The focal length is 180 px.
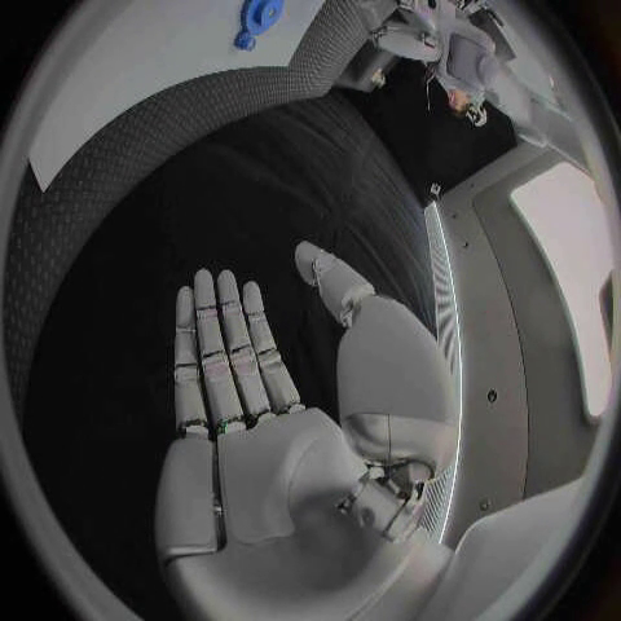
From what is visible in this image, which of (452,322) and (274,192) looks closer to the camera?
(274,192)

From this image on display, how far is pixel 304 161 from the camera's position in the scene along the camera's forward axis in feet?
3.084

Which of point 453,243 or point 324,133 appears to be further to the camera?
point 453,243

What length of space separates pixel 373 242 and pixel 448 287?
5.318ft

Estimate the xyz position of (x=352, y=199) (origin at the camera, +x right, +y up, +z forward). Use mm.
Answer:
(340, 646, 1144)

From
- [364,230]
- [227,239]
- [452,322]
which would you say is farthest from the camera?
[452,322]

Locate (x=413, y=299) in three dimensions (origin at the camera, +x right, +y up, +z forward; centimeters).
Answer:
(98.5, 8.6, 142.1)

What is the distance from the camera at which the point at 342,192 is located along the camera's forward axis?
1.092m

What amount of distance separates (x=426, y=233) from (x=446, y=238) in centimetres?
37.5

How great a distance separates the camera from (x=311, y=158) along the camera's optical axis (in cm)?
98.1

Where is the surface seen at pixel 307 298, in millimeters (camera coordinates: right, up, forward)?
(8, 45, 745)

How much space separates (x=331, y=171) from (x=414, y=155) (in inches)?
85.23

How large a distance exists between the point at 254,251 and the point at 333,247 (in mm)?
451

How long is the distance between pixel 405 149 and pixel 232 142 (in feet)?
8.935

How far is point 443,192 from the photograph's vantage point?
221.7cm

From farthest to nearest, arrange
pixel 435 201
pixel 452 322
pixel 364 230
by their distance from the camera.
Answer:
pixel 435 201
pixel 452 322
pixel 364 230

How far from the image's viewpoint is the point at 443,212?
2205mm

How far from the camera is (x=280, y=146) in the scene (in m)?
0.848

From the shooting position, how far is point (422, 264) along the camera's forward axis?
5.778ft

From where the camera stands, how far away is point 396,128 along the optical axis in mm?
1852

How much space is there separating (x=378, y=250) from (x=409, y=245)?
73.3 centimetres

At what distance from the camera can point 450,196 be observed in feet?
6.888

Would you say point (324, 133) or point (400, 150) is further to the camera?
point (400, 150)
